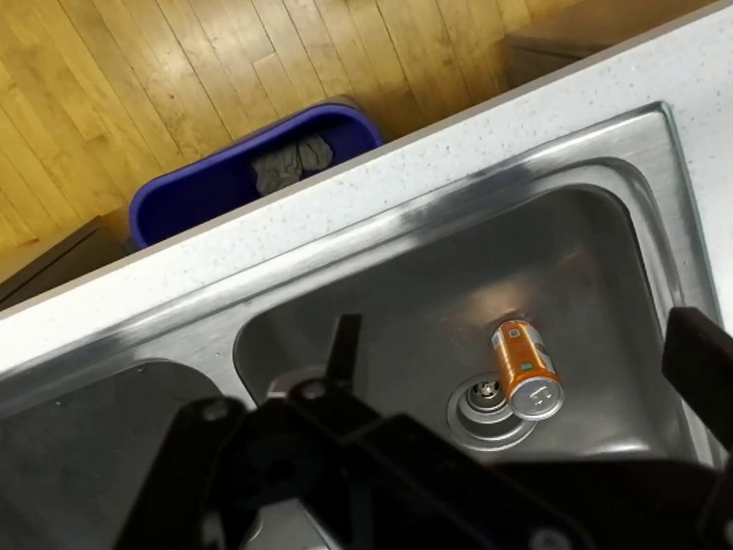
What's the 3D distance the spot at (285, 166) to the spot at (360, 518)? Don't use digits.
One thousand one hundred forty-two millimetres.
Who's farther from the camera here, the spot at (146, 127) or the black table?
No black table visible.
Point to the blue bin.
(184, 199)
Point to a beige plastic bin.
No beige plastic bin in this image.
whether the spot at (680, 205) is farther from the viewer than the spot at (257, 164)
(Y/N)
N.
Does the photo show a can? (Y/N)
Y.
